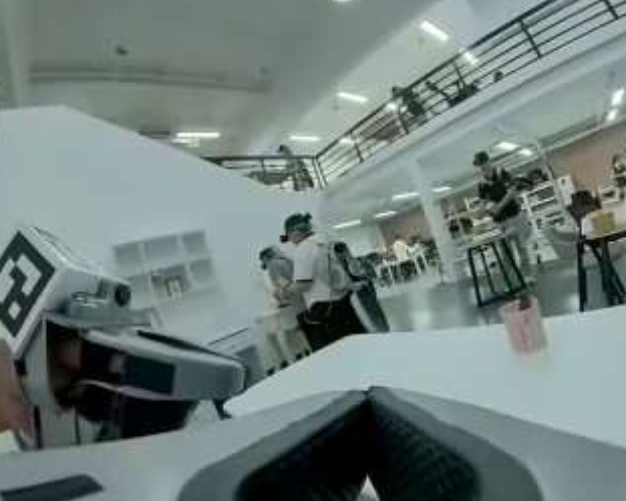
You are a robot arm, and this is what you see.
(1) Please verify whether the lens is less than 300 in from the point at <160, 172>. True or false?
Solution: true
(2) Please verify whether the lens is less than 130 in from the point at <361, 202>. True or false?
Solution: false
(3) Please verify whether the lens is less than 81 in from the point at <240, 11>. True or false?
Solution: false
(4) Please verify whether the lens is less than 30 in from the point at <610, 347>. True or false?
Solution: true
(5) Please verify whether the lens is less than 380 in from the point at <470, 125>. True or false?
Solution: true
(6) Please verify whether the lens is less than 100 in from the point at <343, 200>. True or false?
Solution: false
